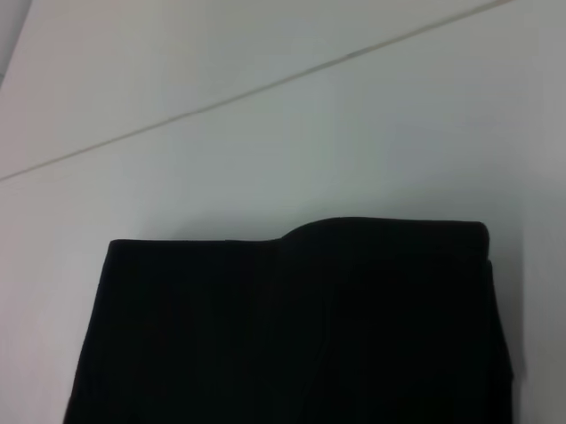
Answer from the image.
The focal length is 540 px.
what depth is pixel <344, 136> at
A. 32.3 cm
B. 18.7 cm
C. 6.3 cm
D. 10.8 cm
A.
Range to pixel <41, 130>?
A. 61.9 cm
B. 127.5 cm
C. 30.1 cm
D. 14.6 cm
A.
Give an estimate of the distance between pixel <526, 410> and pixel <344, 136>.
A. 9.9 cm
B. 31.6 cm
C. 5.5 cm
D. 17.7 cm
D.
